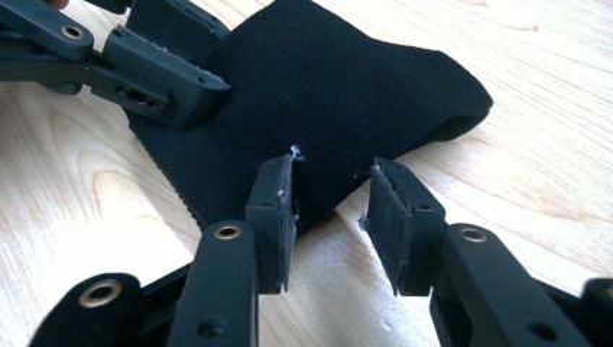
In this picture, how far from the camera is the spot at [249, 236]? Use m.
approximately 0.066 m
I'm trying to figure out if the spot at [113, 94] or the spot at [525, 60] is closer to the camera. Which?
the spot at [113, 94]
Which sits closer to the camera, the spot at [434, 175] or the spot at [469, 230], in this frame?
the spot at [469, 230]
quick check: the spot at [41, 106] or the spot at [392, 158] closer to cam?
the spot at [392, 158]
